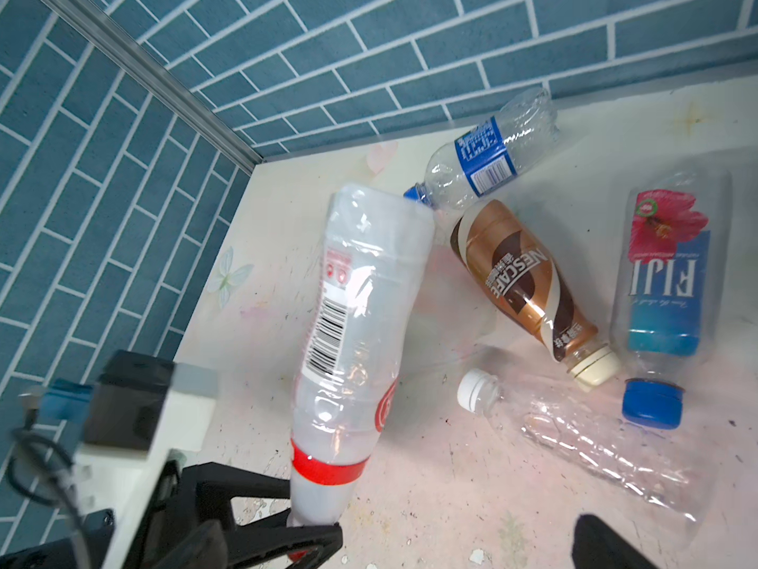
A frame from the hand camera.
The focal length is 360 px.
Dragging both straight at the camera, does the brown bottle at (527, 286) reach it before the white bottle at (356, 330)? No.
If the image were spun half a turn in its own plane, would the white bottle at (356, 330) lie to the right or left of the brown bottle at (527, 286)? Right.
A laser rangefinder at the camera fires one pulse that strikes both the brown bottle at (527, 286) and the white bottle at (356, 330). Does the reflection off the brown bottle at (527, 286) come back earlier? No.
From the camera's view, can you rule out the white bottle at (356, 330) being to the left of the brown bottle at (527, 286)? No.
